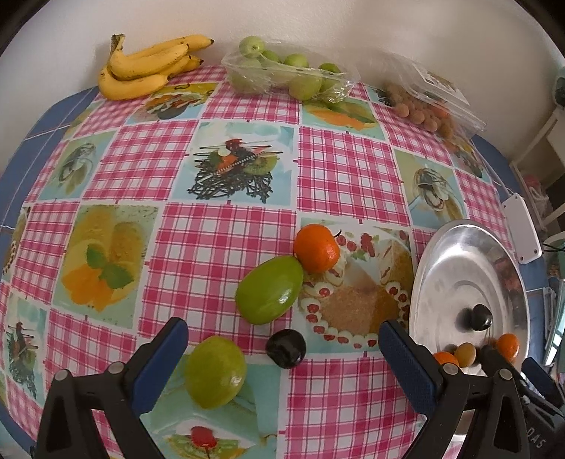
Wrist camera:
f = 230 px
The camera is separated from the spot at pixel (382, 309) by 17.1 centimeters.
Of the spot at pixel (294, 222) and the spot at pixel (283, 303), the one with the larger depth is the spot at pixel (294, 222).
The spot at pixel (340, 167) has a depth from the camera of 23.5 centimeters.
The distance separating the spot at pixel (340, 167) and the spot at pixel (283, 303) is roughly 16.0 centimeters.
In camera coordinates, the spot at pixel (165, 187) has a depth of 20.3 centimeters.
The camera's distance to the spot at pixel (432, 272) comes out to 18.8 centimeters.
